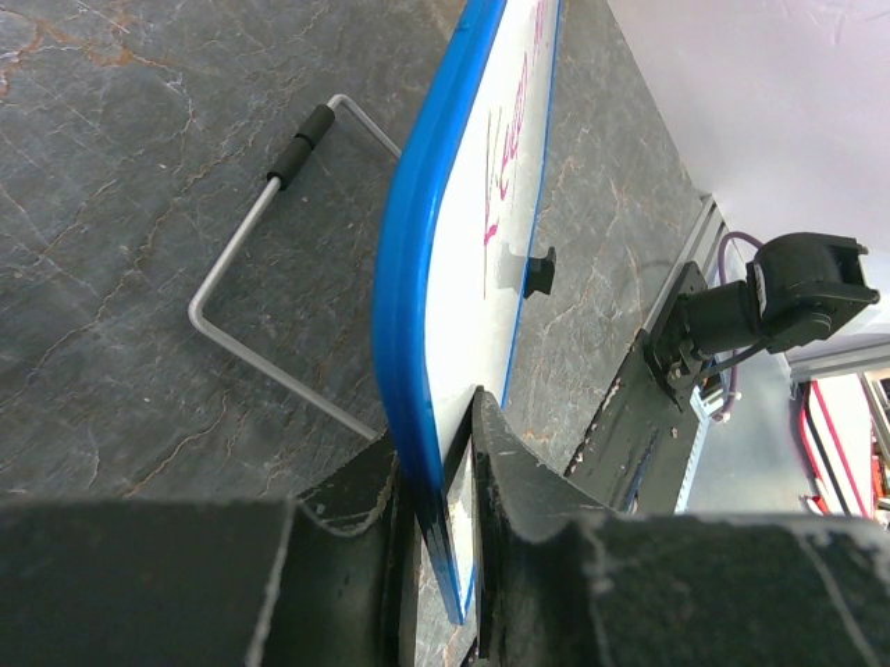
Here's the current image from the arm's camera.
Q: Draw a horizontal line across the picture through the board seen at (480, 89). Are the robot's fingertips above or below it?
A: below
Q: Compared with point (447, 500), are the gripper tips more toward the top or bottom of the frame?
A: top
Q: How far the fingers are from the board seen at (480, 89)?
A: ~8.9 cm
